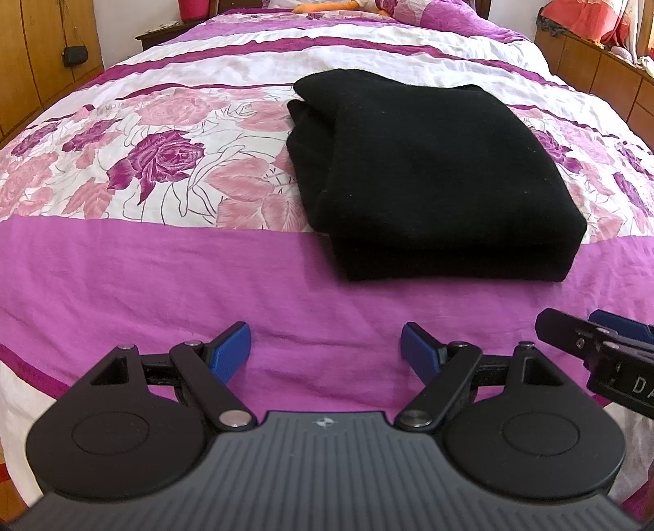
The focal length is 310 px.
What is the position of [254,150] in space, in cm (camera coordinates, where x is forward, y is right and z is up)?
(23.7, -5.9, 8.8)

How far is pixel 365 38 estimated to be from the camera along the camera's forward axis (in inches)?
24.76

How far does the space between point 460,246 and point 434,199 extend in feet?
0.095

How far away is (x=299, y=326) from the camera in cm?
15.8

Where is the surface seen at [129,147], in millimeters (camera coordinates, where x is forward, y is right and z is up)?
(238, -190, 105)

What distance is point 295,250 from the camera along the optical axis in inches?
7.21

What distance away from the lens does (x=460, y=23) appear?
2.578 feet

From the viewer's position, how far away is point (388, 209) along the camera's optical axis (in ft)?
0.496

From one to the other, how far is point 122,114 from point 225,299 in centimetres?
33.1

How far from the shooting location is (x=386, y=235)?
0.152 metres

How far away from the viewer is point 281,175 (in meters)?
0.220

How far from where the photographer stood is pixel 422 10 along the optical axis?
839mm

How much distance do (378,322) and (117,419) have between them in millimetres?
135

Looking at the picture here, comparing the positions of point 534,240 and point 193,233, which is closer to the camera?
point 534,240

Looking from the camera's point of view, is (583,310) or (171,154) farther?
(171,154)

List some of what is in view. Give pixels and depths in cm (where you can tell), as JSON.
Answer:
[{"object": "wooden cabinet", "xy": [593, 61]}, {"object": "black garment", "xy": [433, 180], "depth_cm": 15.9}]

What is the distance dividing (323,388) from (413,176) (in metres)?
0.121

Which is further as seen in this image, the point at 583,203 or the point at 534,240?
the point at 583,203
